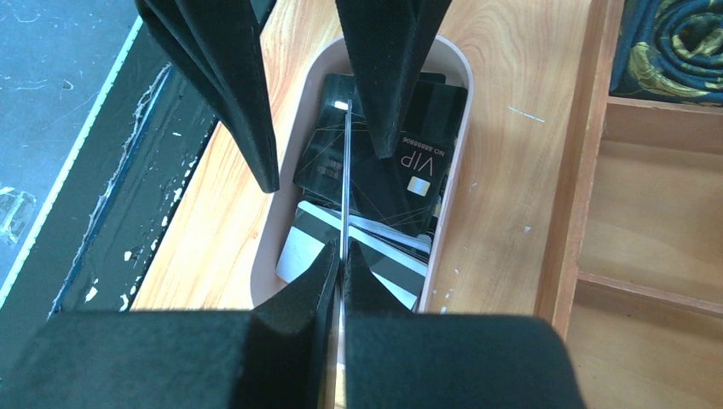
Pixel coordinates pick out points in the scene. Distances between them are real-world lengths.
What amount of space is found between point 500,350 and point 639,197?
0.722 ft

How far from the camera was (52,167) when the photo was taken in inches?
12.89

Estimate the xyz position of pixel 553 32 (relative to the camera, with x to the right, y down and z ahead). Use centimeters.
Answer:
(12.5, -10.8, 23.2)

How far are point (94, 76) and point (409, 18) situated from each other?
0.35 m

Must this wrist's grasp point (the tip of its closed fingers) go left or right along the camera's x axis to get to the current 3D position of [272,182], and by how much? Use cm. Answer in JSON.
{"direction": "left", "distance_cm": 2.7}

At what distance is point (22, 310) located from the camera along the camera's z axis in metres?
0.30

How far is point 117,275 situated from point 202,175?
0.11 metres

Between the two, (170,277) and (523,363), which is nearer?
(523,363)

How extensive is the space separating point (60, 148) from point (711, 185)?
47.6 centimetres

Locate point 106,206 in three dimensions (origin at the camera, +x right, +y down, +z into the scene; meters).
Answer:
(-0.210, 0.003, 0.302)

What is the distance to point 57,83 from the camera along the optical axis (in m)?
0.35

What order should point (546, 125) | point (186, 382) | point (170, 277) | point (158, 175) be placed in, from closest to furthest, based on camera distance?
point (186, 382), point (546, 125), point (170, 277), point (158, 175)

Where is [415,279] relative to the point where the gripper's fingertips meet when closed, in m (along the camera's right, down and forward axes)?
(0.037, 0.022, 0.052)

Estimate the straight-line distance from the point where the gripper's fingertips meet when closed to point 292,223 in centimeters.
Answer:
8.5

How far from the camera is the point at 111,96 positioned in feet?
1.06

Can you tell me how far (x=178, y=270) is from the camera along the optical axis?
27.5 centimetres

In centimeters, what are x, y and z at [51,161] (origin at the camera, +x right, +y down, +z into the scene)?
(-27.7, -3.7, 32.9)

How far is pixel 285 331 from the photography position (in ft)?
0.13

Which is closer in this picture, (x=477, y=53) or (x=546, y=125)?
(x=546, y=125)

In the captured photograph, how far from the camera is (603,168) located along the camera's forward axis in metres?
0.21

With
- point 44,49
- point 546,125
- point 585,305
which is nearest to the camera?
point 585,305

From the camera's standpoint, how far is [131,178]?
30.2cm

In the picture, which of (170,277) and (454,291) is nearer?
(454,291)

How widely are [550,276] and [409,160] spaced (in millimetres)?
94

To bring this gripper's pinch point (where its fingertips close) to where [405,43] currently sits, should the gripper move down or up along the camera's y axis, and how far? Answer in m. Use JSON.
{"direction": "up", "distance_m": 0.068}

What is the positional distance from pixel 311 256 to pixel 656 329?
0.19 metres

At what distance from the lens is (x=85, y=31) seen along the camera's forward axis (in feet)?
1.15
